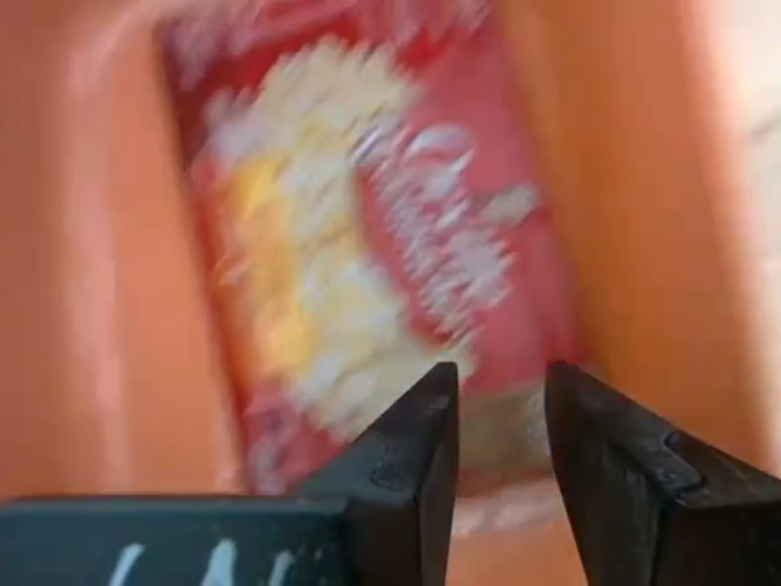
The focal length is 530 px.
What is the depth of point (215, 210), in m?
0.169
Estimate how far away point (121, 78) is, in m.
0.178
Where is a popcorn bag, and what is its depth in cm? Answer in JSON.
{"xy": [386, 271], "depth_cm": 16.1}
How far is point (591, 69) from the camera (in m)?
0.165
